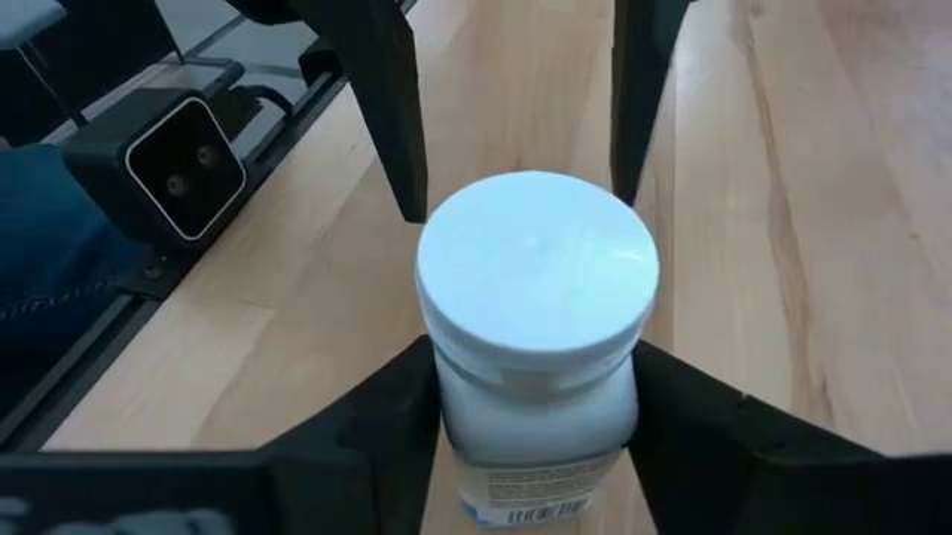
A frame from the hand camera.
In 3D, how far are the fingertips from the white bottle? [millimeters] Roughly is fine. Digits only.
=> 38
